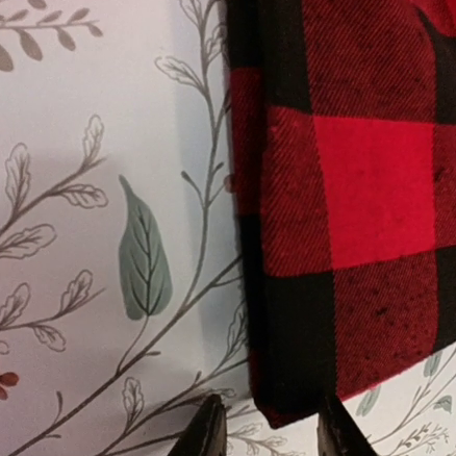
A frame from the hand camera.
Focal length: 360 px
distance gripper fingertips→the red-and-black buffalo-check long sleeve shirt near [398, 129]? Round it. Don't use digits.
Answer:
nine centimetres
